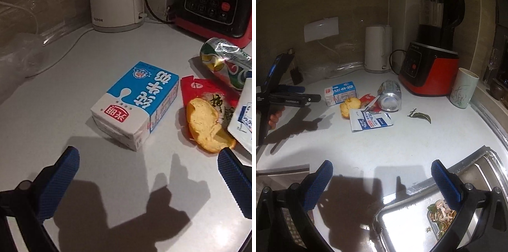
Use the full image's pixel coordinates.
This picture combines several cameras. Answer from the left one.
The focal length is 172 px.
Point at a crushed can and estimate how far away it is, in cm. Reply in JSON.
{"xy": [231, 64], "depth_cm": 23.8}
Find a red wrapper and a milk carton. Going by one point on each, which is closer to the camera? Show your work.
Red wrapper: pixel (196, 89), depth ≈ 25.7 cm
Milk carton: pixel (136, 104), depth ≈ 19.1 cm
Compare the depths: 19.1 < 25.7
Closer: milk carton
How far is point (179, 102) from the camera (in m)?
0.250
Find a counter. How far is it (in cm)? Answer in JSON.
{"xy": [12, 145], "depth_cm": 19.2}
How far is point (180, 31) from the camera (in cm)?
41.0
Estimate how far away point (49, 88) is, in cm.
27.0
